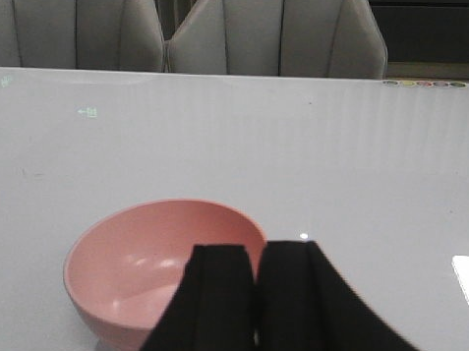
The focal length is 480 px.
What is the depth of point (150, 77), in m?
0.873
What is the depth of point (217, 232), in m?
0.374
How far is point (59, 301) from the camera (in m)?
0.363
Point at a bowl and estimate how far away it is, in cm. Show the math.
Location: (139, 267)
Edges: (78, 312), (235, 209)
Apparent size = √((235 - 78)² + (312 - 209)²) = 188 px
Real size ≈ 13.5 cm
Depth = focal length × real size / apparent size = 480 × 13.5 / 188 = 34.5 cm
